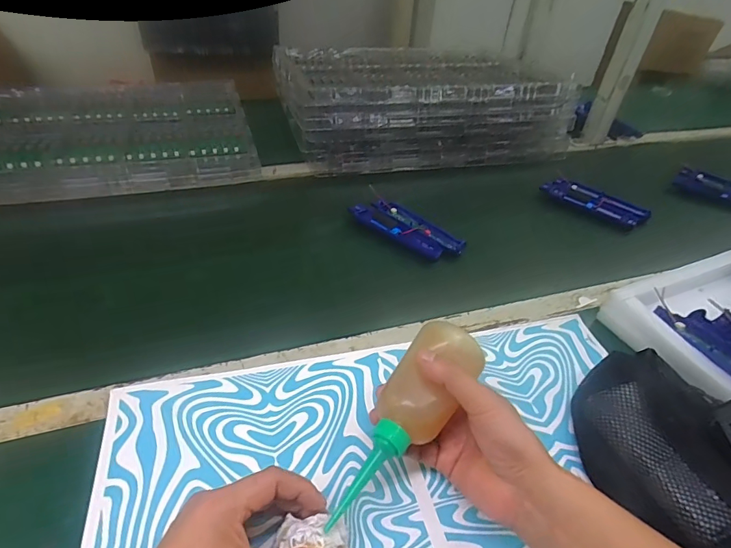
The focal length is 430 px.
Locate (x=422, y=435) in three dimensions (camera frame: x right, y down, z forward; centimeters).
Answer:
(4.6, 13.0, 34.5)

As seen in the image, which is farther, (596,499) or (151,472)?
(151,472)

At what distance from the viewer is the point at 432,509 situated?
36.6cm

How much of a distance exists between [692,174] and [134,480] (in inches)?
43.99

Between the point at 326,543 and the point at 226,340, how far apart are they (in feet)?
1.054

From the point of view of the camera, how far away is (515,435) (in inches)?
12.48

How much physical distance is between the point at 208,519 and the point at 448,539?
0.629 ft

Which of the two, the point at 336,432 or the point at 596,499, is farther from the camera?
the point at 336,432

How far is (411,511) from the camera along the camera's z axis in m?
0.364

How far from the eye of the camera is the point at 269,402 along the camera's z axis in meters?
0.432

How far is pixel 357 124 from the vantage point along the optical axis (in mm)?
777

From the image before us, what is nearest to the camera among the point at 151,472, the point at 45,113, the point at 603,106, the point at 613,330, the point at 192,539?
the point at 192,539

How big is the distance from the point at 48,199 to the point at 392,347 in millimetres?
572

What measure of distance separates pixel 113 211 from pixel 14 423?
383 mm

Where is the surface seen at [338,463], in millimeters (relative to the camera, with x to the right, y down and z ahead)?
(-24, 171, 390)

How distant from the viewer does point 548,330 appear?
532mm

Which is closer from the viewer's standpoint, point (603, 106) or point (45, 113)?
point (45, 113)

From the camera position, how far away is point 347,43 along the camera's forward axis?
6.570 ft

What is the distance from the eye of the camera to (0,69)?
5.924 ft

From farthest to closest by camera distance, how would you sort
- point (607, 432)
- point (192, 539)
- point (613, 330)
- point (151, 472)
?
1. point (613, 330)
2. point (607, 432)
3. point (151, 472)
4. point (192, 539)

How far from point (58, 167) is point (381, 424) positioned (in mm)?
681

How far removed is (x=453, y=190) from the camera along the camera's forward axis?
97.5 cm

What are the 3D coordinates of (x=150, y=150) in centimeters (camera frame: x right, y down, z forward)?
(-37.9, -21.8, 76.2)
